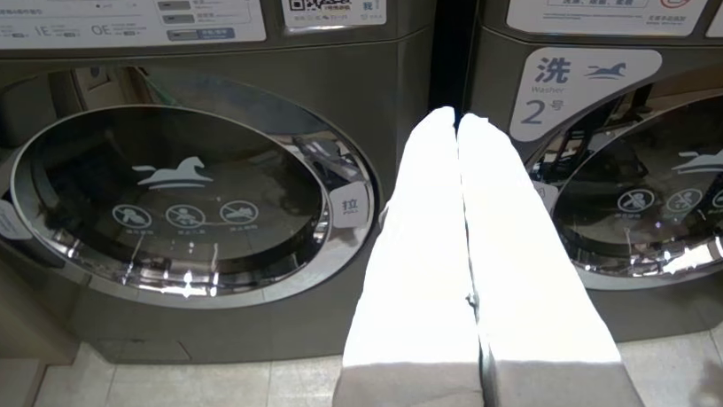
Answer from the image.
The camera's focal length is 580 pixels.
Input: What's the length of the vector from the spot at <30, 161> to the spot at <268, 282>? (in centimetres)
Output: 39.4 cm
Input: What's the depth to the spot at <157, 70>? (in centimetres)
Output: 62.5 cm
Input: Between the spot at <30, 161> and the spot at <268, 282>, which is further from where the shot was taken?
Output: The spot at <268, 282>
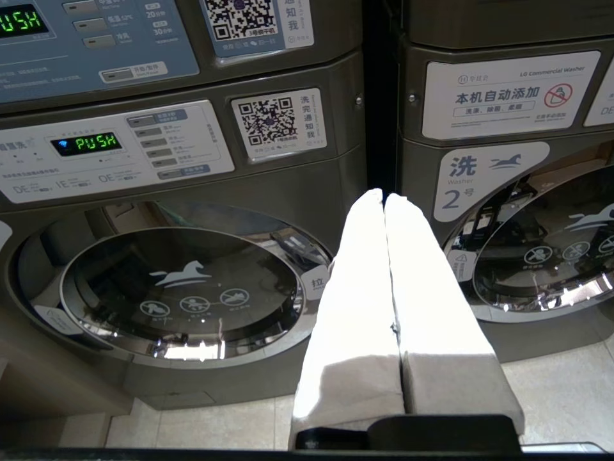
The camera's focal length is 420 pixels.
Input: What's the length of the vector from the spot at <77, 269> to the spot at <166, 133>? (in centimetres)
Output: 38.3 cm
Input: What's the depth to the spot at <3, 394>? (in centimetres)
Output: 108.9 cm
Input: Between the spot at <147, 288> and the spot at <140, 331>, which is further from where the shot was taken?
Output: The spot at <140, 331>
